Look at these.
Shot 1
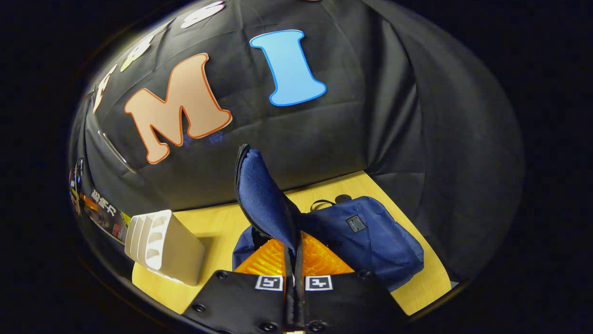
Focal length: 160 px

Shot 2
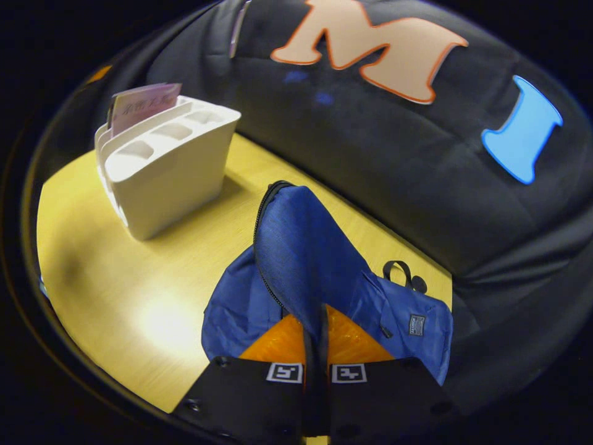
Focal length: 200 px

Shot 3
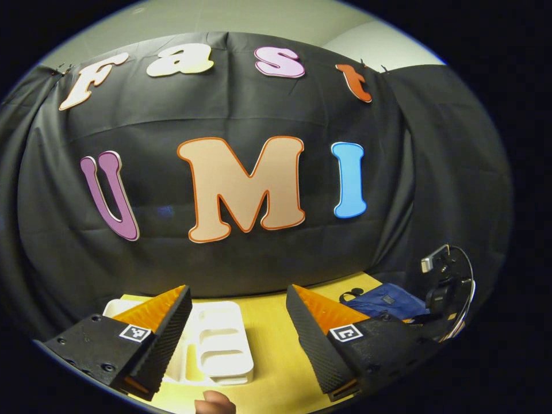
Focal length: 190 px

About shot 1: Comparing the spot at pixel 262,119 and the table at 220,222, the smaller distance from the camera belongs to the spot at pixel 262,119.
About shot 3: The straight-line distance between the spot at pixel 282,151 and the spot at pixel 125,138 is 41cm.
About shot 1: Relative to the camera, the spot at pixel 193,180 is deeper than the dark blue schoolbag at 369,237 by 20cm.
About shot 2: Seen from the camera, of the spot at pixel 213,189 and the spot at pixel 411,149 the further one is the spot at pixel 213,189.
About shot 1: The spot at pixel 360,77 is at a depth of 33cm.
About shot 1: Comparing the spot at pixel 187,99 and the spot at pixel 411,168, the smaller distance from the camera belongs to the spot at pixel 187,99.
